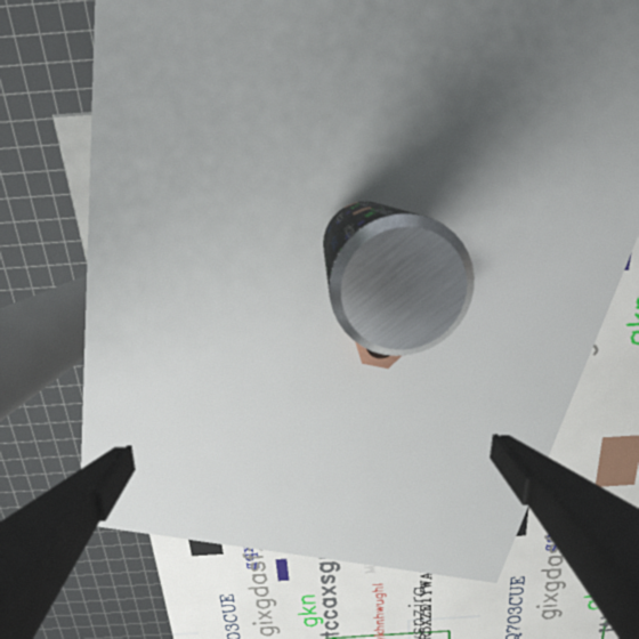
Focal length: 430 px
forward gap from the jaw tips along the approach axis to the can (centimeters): 6
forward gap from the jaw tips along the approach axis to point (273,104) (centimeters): 19
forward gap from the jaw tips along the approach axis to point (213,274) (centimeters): 20
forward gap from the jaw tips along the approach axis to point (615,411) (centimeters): 19
